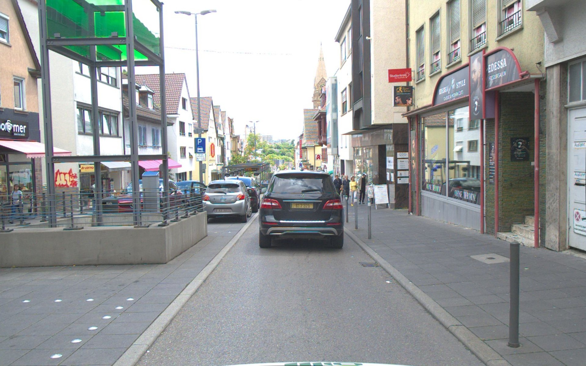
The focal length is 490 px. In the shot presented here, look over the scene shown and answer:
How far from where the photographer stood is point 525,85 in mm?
9806

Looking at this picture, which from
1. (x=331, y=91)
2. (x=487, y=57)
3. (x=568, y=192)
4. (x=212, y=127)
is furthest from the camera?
(x=212, y=127)

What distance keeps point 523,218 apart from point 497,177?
1046 millimetres

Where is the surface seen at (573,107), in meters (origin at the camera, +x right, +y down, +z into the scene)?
(4.73, -1.19, 8.46)

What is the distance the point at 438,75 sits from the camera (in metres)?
15.3

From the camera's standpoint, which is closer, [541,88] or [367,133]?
[541,88]

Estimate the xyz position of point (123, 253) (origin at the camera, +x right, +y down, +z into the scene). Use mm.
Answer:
(-3101, 1245, 8774)

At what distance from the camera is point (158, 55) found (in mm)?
11569

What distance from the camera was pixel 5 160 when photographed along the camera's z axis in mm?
21555

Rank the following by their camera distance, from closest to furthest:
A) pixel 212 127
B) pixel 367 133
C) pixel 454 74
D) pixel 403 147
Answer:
pixel 454 74, pixel 403 147, pixel 367 133, pixel 212 127

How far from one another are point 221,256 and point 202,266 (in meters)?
1.16

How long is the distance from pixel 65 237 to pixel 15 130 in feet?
52.1

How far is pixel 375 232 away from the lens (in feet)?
44.9

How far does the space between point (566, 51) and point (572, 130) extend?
1302 mm

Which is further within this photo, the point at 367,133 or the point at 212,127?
the point at 212,127

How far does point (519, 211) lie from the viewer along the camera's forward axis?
1101 centimetres

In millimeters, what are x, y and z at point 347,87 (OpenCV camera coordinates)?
(3134, -5615, 31233)

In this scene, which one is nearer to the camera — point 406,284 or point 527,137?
point 406,284

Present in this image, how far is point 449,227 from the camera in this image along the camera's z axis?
530 inches

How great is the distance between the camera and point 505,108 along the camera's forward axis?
10.9m

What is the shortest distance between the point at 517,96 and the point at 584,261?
4363mm

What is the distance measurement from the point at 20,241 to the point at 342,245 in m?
6.25

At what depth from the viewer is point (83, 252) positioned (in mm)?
8774
